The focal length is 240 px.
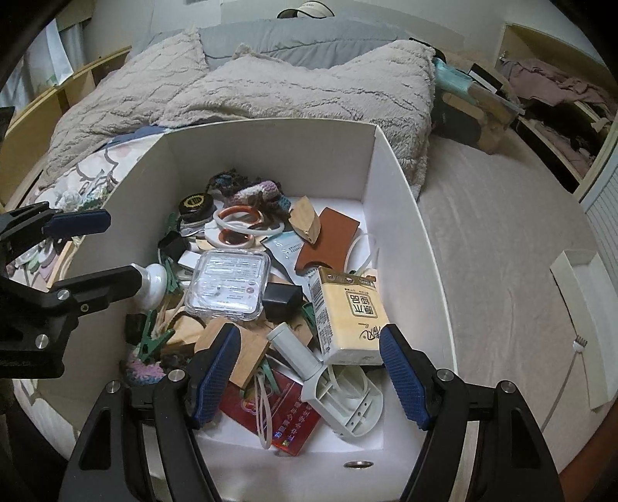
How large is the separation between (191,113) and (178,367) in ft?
1.768

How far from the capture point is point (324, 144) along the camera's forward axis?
247 millimetres

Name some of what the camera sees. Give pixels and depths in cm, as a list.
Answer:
- rumpled beige fleece blanket [294, 89]: 36.9 cm

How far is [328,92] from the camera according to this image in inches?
13.46

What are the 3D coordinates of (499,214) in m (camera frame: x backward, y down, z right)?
(-0.349, -0.101, 0.364)

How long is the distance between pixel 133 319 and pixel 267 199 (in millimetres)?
194

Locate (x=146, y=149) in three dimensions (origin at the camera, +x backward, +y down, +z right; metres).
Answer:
(-0.391, -0.261, -0.367)

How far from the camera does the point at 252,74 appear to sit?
0.445 metres

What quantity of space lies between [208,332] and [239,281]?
0.055 m

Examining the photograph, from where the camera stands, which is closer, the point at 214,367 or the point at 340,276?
the point at 214,367

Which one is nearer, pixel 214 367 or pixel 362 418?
pixel 214 367

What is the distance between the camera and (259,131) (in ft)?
0.768

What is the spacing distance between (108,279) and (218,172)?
0.197 metres

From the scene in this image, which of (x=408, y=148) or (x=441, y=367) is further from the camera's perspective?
(x=408, y=148)

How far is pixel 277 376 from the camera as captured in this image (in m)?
0.170

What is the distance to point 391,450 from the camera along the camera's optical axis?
137mm

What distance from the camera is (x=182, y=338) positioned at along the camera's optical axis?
18.1 cm

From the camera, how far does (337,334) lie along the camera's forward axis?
0.469 feet
